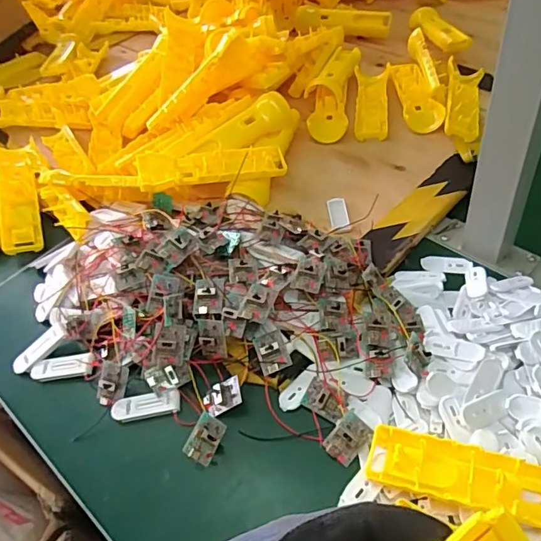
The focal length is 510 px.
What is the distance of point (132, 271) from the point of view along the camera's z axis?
491 millimetres

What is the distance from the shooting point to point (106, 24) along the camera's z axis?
95.6 cm

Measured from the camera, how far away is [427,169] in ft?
1.901

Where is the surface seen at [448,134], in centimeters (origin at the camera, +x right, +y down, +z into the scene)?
(21.9, -16.7, 60.4)

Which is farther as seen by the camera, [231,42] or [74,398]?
[231,42]

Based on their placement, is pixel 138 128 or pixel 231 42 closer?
pixel 231 42

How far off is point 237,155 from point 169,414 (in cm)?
29.2

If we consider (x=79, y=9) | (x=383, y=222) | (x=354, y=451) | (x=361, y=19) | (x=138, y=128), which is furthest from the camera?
(x=79, y=9)

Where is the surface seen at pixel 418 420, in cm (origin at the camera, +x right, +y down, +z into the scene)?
(11.8, 11.9, 39.5)

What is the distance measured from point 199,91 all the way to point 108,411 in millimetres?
401

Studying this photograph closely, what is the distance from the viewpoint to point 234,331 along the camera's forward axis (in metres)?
0.448

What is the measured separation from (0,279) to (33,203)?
3.98 inches

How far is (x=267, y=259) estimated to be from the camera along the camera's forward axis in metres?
0.505

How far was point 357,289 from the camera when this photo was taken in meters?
0.479

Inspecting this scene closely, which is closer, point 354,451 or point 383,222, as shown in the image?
point 354,451

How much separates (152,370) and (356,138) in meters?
0.379

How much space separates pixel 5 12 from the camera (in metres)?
0.887

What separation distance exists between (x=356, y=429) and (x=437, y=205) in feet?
0.884

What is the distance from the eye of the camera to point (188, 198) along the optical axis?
612 millimetres

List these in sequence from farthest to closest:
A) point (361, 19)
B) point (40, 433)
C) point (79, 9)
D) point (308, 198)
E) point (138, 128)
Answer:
1. point (79, 9)
2. point (361, 19)
3. point (138, 128)
4. point (308, 198)
5. point (40, 433)

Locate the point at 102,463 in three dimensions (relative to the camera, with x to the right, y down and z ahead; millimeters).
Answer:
(-138, 160, 434)

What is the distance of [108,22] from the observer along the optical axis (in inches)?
37.51

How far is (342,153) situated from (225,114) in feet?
0.499
